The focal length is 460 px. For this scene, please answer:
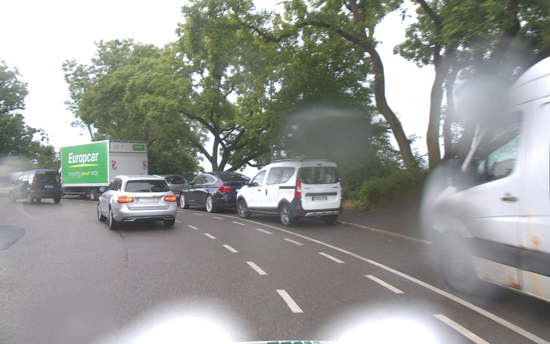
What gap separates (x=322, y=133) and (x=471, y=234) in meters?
15.3

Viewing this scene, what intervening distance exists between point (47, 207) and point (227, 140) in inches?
545

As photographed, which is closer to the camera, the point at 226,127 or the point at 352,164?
the point at 352,164

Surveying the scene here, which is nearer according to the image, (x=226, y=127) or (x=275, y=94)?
(x=275, y=94)

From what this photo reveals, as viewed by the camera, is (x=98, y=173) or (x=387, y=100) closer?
(x=387, y=100)

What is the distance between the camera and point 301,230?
12359 millimetres

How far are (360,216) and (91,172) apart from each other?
19.4 metres

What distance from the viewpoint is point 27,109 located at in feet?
148

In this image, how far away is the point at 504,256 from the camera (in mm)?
4931

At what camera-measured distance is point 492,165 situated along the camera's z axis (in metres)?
5.11

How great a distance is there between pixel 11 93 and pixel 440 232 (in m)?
43.9

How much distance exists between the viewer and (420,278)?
6.64m

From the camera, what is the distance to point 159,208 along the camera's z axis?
39.9ft

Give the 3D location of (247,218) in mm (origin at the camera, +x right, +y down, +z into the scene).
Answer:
(-1055, 1543, 15357)

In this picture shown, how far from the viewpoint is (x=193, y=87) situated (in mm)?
23672

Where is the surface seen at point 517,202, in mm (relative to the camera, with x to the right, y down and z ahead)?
(2429, 326, 4724)

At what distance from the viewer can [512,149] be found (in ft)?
16.1

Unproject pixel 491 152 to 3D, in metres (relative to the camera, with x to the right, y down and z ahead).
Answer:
(2.40, -0.18, 5.24)

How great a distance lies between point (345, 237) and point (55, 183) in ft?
65.6

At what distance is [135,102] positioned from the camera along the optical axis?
25.4 metres

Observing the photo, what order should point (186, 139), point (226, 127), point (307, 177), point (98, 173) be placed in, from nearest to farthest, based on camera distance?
point (307, 177) → point (98, 173) → point (186, 139) → point (226, 127)

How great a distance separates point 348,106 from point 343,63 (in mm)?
4314

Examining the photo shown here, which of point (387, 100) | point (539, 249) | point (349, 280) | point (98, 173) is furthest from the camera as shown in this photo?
point (98, 173)
